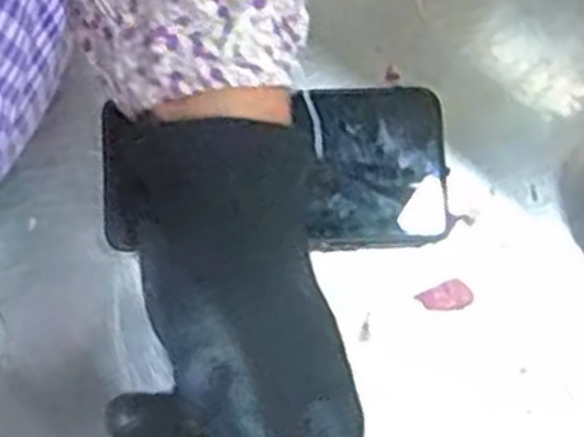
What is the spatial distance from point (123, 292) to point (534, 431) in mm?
209

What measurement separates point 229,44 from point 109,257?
0.22 m

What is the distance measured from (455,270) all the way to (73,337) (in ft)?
0.62

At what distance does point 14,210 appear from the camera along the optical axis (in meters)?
0.48

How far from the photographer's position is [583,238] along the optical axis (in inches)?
20.42

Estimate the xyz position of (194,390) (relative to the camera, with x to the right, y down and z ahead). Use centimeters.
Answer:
(-2.6, 4.6, 26.6)

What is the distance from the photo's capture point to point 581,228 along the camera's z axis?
0.52 metres

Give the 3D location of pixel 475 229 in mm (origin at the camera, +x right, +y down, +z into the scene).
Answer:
(91, 6, 509)

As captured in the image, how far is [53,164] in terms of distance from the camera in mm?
485

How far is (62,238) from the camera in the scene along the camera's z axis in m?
0.48

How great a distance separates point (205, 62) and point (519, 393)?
27.4cm

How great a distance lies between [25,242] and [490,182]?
23.5 centimetres

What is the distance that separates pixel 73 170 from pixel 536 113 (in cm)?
23.9

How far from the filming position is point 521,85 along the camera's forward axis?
0.53 metres

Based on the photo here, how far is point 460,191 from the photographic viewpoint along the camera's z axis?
511 mm

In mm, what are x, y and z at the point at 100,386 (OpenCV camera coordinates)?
(-91, 80, 472)

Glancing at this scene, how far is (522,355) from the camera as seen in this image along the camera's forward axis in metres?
0.50

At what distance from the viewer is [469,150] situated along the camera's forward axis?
519mm
